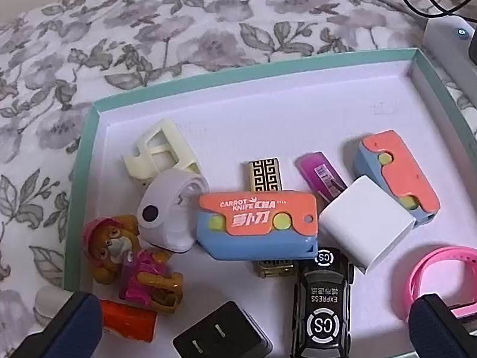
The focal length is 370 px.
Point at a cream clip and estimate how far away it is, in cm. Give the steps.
Pixel: (159, 148)
Endpoints: (128, 174), (187, 143)
Apparent span = sqrt((187 - 128)^2 + (174 - 143)^2) = 67 px
Physical span: about 4.8 cm
Depth = focal length * physical span / apparent span = 370 * 4.8 / 67 = 26.5 cm
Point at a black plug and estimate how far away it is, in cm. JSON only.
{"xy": [222, 343], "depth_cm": 16.2}
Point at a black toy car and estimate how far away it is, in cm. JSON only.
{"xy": [321, 316], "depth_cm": 18.5}
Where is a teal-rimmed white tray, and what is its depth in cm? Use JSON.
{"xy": [474, 136], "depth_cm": 23.3}
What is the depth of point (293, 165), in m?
0.270
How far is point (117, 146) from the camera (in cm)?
30.0
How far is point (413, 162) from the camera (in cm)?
23.7
